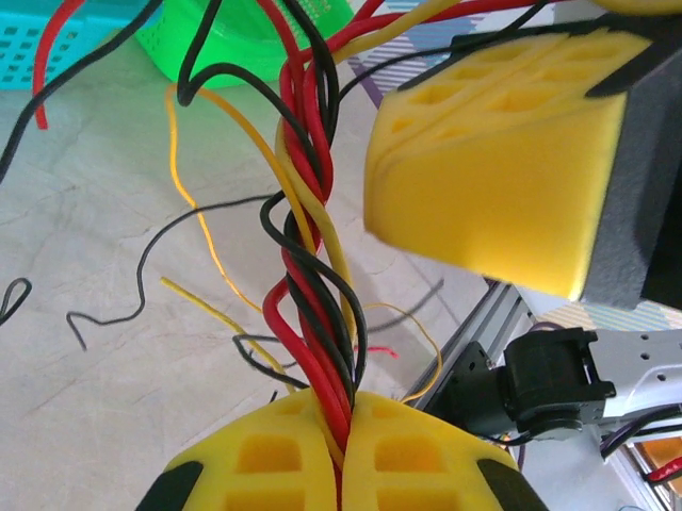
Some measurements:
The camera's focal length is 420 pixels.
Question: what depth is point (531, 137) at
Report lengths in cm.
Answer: Depth: 6.0 centimeters.

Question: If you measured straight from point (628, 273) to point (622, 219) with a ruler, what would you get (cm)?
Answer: Looks like 1.6 centimeters.

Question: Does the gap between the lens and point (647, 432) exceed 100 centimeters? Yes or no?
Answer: No.

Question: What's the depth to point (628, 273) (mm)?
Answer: About 79 millimeters.

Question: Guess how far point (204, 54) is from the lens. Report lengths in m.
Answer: About 0.337 meters.

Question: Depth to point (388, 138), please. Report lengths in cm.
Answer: Somewhere near 7.3 centimeters.

